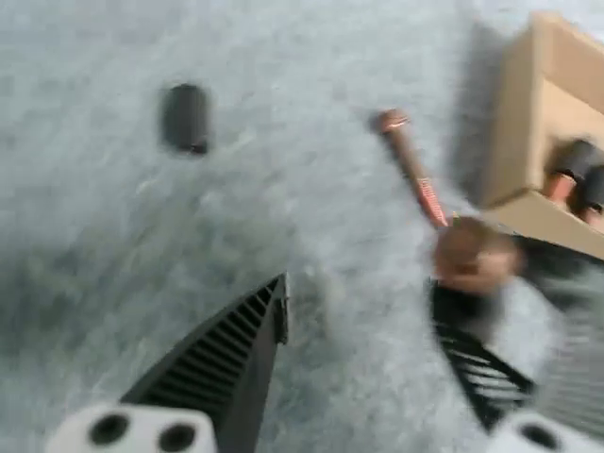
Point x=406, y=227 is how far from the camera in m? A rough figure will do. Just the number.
0.25
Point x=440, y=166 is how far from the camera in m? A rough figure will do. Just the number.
0.28
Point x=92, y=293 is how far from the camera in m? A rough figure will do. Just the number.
0.18
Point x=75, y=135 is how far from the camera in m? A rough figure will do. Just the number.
0.20
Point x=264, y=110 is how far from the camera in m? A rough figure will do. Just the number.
0.24
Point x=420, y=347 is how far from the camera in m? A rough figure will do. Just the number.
0.23
